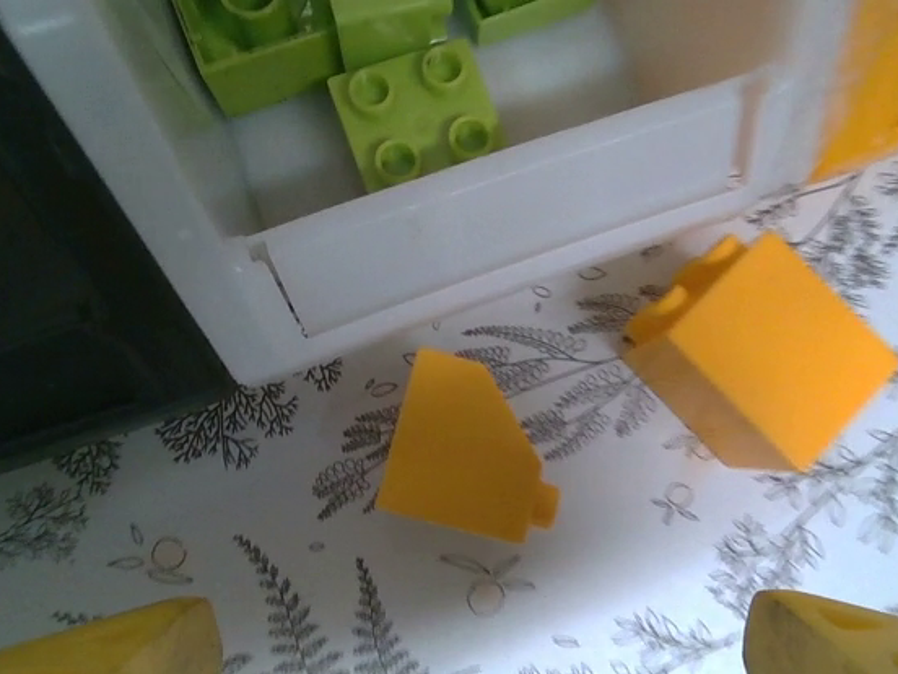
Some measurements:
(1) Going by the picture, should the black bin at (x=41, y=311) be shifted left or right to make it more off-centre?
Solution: left
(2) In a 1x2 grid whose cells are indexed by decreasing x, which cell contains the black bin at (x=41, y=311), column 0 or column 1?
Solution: column 1
